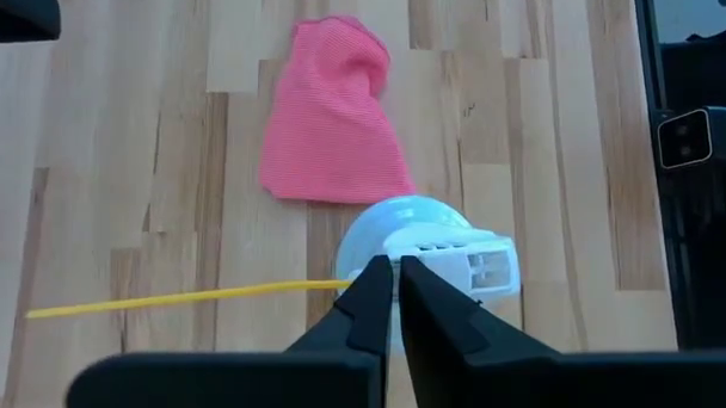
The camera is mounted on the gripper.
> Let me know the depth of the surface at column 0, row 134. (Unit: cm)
30.7
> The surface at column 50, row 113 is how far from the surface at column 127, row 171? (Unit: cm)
8.0
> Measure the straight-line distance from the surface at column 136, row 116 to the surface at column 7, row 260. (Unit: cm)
14.6
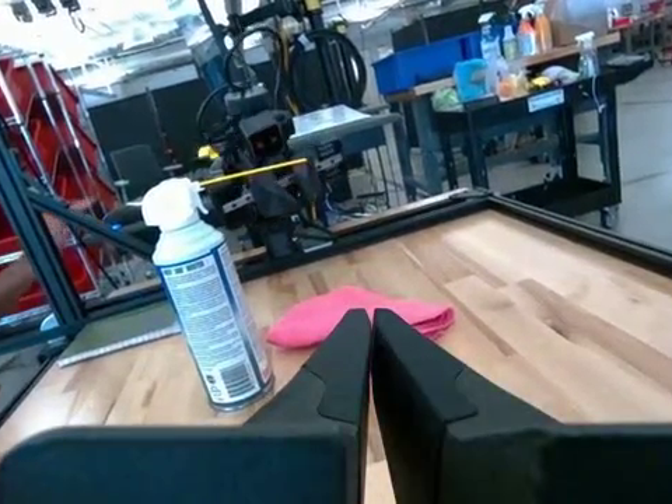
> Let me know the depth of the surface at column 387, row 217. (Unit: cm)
83.6
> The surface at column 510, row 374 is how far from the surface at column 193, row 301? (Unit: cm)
27.4
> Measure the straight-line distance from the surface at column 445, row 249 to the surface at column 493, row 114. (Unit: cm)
184.8
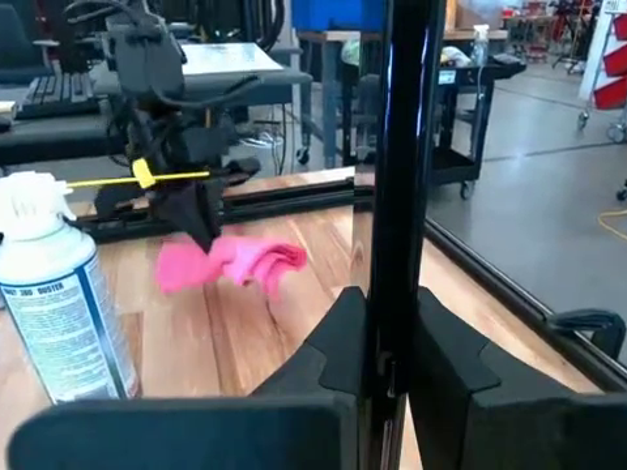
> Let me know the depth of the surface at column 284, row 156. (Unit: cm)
320.4
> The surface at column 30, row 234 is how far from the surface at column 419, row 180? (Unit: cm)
30.7
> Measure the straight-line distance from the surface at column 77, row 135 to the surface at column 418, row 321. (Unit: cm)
93.7
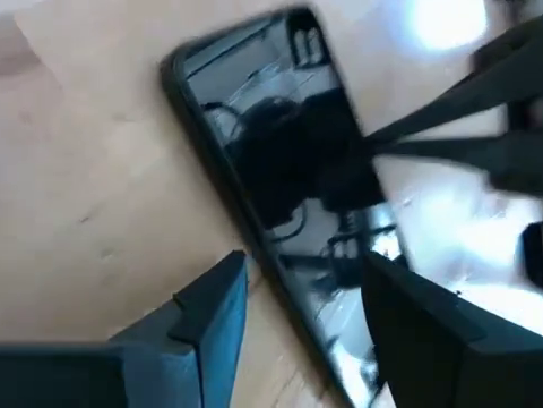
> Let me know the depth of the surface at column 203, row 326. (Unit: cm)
6.2
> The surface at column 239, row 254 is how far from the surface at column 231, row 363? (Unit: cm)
2.9
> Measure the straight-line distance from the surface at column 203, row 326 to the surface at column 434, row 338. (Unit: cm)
4.1
